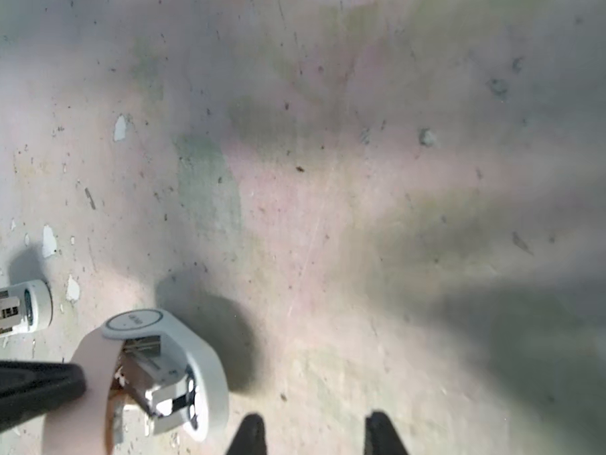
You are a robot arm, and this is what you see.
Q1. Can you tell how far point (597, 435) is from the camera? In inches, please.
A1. Looks like 3.8in.

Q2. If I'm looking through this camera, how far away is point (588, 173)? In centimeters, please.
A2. Depth: 9.0cm.

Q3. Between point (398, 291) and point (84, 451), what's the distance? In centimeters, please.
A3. Roughly 9.0cm.

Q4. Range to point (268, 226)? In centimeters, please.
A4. It's about 14.8cm away.

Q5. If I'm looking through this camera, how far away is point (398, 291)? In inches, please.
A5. 4.7in or so.

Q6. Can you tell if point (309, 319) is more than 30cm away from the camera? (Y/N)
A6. N

